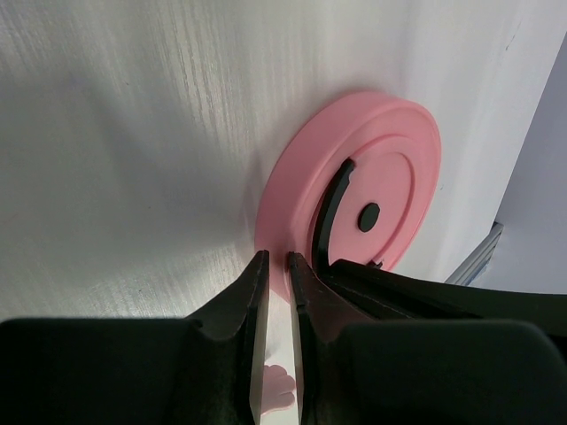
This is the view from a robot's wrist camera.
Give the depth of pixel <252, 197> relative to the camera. The camera is 145 mm from pixel <252, 197>.
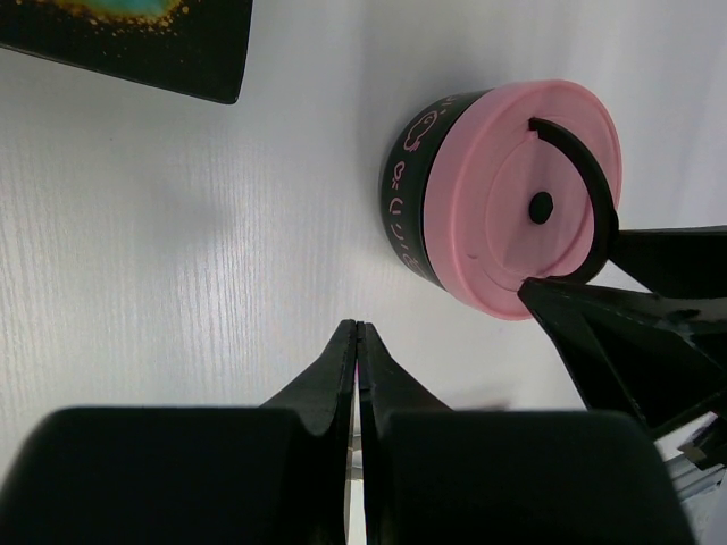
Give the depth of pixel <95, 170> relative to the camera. The camera is 194 mm from pixel <95, 170>.
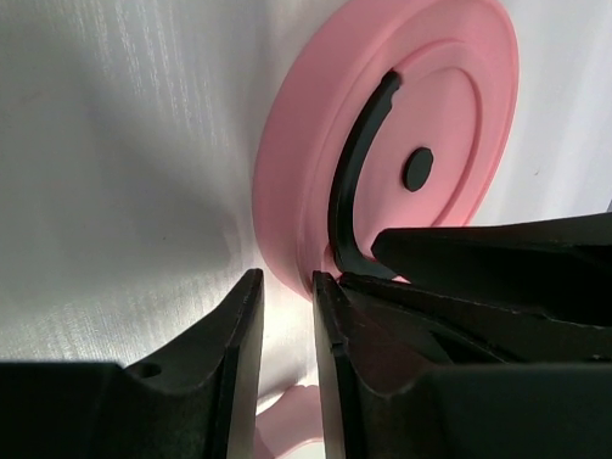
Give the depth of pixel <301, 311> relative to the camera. The camera is 188 mm from pixel <301, 311>.
